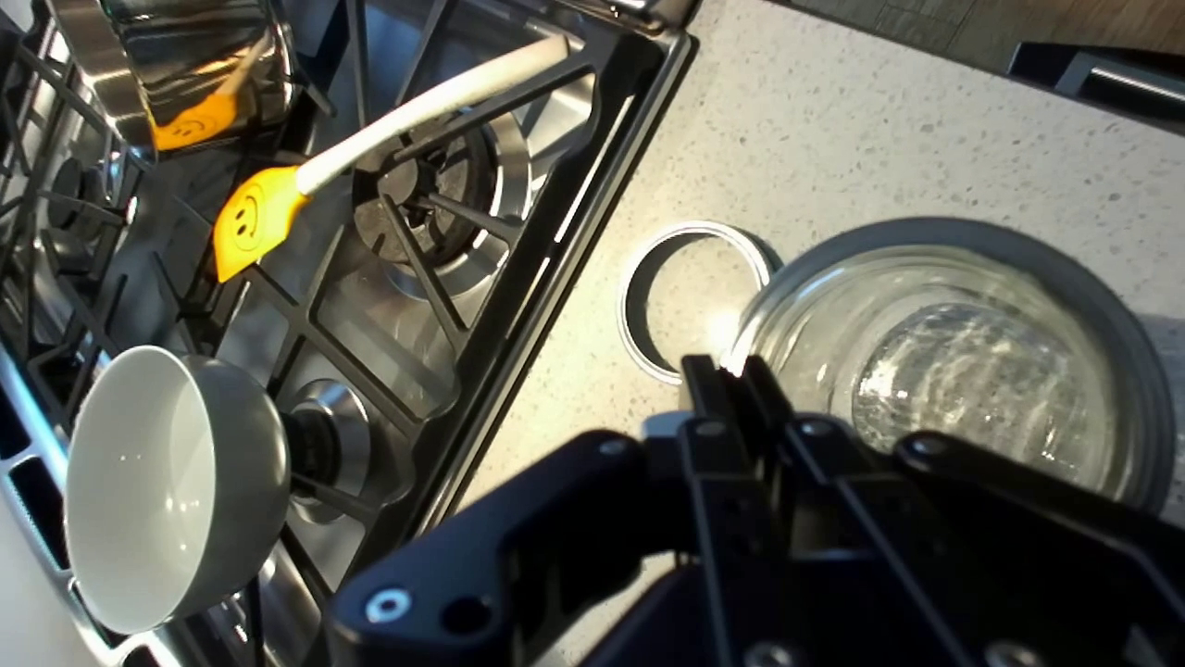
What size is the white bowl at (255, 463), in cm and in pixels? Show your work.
True size ≈ 16.1 cm
Edges: (160, 625), (194, 356)
Apparent size = sqrt((194 - 160)^2 + (625 - 356)^2) = 271 px
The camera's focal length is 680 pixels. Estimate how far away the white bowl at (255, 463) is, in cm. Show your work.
Distance = focal length * true size / apparent size = 680 * 16.1 / 271 = 40.4 cm
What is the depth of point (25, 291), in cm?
72.3
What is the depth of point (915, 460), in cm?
11.9
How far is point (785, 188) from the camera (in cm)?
34.4
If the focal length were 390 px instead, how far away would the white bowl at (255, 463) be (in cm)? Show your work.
Distance = focal length * true size / apparent size = 390 * 16.1 / 271 = 23.2 cm
